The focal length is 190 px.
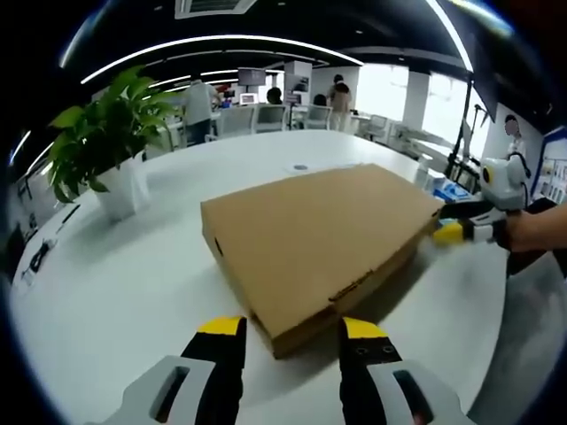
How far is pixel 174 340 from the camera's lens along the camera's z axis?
0.15 meters

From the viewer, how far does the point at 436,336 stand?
0.15m

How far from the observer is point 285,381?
131mm

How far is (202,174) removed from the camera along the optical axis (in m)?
0.47

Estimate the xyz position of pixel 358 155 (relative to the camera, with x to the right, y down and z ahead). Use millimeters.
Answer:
(266, -303, 674)

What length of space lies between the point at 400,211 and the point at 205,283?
0.25 m

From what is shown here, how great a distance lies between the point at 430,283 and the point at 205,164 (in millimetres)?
665

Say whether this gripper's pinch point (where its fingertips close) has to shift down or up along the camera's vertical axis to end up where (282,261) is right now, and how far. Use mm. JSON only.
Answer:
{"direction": "up", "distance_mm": 29}

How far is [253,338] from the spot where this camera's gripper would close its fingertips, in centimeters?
8.0

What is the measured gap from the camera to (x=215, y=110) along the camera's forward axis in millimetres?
2128

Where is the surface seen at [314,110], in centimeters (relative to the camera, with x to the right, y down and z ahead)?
(37.3, -204.1, 267.0)

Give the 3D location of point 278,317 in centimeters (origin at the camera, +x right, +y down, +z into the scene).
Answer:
(-0.8, 4.9, 9.7)

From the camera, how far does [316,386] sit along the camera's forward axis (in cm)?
12.7

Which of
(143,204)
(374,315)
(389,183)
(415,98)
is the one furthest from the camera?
(415,98)

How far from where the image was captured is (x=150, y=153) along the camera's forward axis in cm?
207.1

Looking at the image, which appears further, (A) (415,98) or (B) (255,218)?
(A) (415,98)

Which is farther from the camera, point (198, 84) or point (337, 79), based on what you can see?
point (337, 79)

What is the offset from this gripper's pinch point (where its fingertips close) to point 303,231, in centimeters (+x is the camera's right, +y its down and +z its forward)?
(1.2, -5.0, 2.9)

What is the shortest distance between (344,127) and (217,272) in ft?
12.56

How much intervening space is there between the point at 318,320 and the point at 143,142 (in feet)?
1.55

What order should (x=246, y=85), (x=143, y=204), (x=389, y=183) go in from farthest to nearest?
(x=246, y=85) → (x=143, y=204) → (x=389, y=183)

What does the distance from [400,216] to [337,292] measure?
127 mm

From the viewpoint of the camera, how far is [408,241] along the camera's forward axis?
0.496 feet

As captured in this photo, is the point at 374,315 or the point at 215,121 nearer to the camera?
the point at 374,315

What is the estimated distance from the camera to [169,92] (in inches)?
10.88

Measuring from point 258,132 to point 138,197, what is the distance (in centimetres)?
228.3

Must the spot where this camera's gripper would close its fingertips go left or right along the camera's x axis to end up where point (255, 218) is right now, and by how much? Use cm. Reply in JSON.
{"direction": "left", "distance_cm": 2.9}
